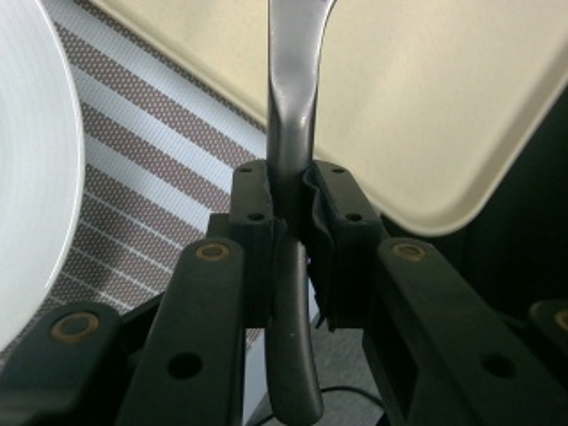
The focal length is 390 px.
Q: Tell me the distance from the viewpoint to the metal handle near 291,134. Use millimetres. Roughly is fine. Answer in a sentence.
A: Seen from the camera, the metal handle near 291,134 lies at a depth of 98 millimeters.
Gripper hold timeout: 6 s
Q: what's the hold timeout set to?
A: 6 s
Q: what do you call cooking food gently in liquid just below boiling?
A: Simmering
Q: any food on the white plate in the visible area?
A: No, the visible part of the white plate has no food on it.
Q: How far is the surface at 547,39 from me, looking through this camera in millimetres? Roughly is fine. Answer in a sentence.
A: In this image, the depth of the surface at 547,39 is roughly 220 millimeters.
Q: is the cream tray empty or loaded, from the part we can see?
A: The visible part of the cream tray is empty.
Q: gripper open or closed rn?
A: Closed around a metal utensil
